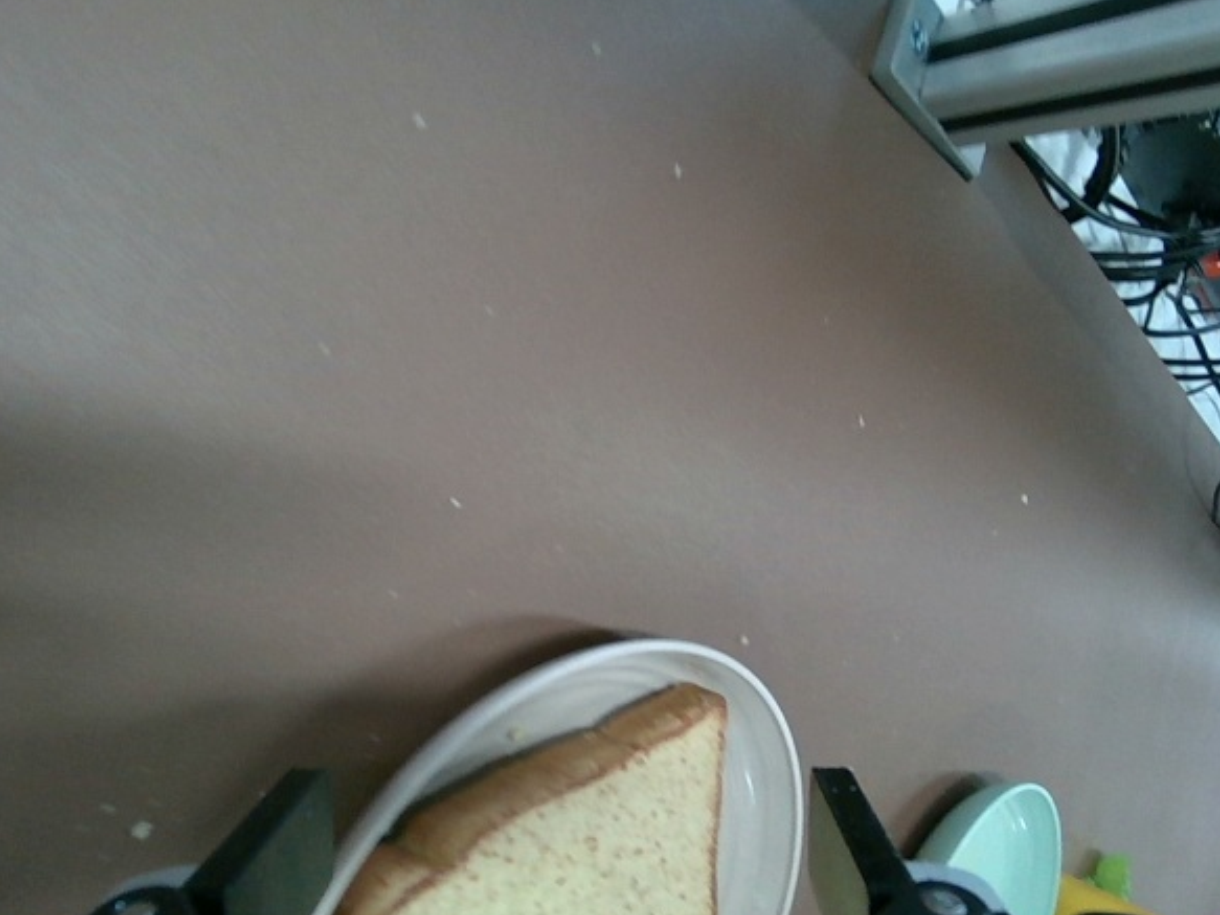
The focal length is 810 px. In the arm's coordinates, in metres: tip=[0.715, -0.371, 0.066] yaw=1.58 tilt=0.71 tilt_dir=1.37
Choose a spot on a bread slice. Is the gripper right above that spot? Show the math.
Bread slice: at (568, 857)
Going straight down, the gripper lands at: (414, 668)
Gap right in the picture ≈ 0.030 m
Gap up in the picture ≈ -0.060 m
Picture right, in the arm's axes = (cos(yaw), sin(yaw)) = (cos(1.58), sin(1.58)) = (-0.009, 1.000)
Picture up, in the arm's axes = (-sin(yaw), cos(yaw)) = (-1.000, -0.009)
Move = gap right × picture right + gap up × picture up = 0.030 × (-0.009, 1.000) + (-0.060) × (-1.000, -0.009) = (0.060, 0.031) m
Goal = tip + move = (0.715, -0.371) + (0.060, 0.031) = (0.775, -0.340) m
Length of the move = √(0.060² + 0.031²) = 0.068 m
Lined up (within 0.02 m)? 0.068 ≥ 0.02, so no
